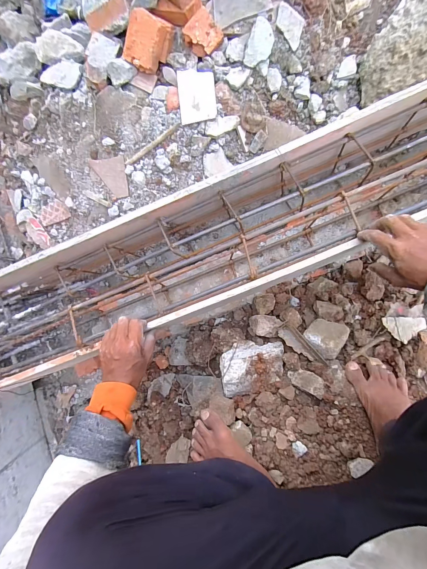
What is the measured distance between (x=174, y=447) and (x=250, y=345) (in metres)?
0.310

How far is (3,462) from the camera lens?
1.948ft

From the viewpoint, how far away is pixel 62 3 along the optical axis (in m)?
0.769

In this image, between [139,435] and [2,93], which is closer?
[139,435]

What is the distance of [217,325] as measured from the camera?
665 mm

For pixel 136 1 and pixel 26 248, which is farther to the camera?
pixel 26 248

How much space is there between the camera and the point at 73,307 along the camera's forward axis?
53.1 cm

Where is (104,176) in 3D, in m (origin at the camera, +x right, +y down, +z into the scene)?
(-0.322, -0.321, 0.778)

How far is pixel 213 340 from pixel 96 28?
0.886 meters

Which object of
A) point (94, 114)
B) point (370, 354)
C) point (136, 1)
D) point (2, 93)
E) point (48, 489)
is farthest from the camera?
point (2, 93)

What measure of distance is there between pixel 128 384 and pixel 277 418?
12.97 inches

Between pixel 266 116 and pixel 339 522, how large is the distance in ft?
2.724

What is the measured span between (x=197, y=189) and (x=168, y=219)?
4.11 inches

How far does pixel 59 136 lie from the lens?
2.615 ft

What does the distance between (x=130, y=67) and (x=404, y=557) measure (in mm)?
986

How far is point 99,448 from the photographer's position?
14.05 inches

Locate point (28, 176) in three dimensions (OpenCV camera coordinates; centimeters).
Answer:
(-61.8, -36.3, 88.0)

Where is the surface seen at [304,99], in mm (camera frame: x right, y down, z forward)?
(238, -484, 686)

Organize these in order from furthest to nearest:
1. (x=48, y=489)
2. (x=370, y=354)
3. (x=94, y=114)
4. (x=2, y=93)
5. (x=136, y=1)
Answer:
(x=2, y=93) → (x=94, y=114) → (x=136, y=1) → (x=370, y=354) → (x=48, y=489)

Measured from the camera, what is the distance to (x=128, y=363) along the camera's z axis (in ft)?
1.410

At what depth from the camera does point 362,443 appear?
510 millimetres

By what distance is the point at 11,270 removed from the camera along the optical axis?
0.607m
